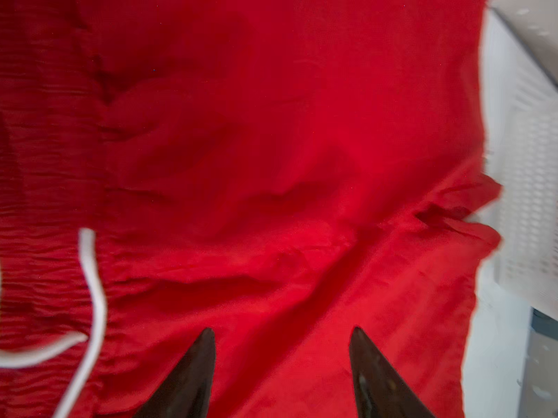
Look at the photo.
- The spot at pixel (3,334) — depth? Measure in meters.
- Its depth is about 0.121m.
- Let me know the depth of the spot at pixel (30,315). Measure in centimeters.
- Close to 12.5cm.
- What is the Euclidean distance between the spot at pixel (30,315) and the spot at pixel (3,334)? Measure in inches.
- Roughly 0.5in in a straight line.
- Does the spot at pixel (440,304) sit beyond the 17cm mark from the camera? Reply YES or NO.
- YES
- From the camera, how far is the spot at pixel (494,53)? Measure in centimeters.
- It's roughly 35.6cm from the lens.
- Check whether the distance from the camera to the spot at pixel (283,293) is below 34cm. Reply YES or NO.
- YES
